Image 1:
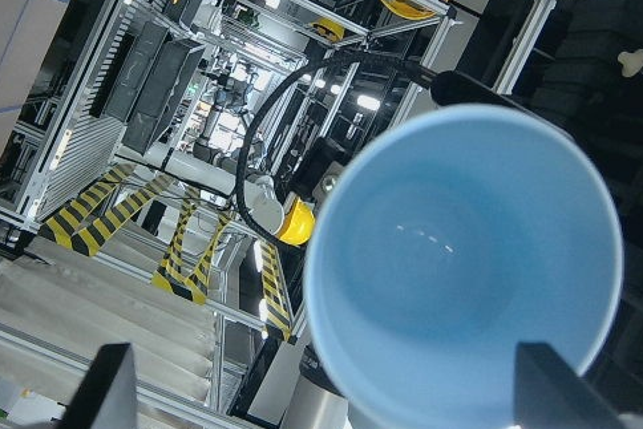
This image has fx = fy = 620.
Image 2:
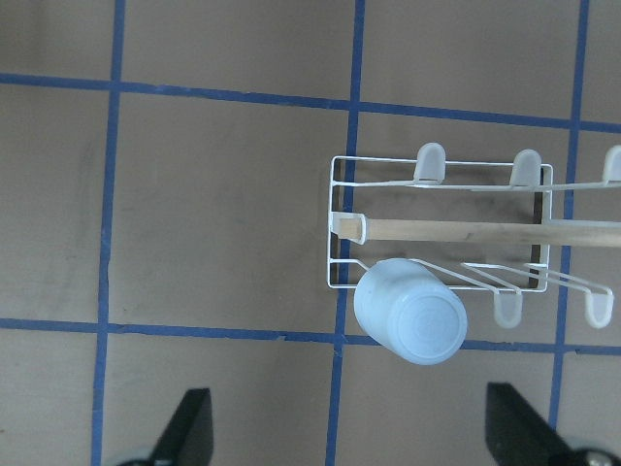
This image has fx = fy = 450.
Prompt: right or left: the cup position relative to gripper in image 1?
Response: Right

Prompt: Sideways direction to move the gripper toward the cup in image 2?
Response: Right

